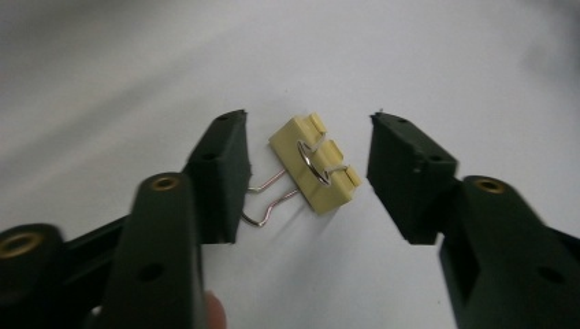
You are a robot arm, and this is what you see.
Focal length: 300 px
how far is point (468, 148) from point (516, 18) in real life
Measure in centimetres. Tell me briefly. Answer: Straight-line distance, point (516, 18) to point (468, 148): 15.0 centimetres.
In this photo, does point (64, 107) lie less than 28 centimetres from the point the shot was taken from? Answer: yes
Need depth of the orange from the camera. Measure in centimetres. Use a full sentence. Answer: I can't see the orange here.
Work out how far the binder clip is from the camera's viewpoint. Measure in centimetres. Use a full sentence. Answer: In camera coordinates, the binder clip has a depth of 12.5 centimetres.
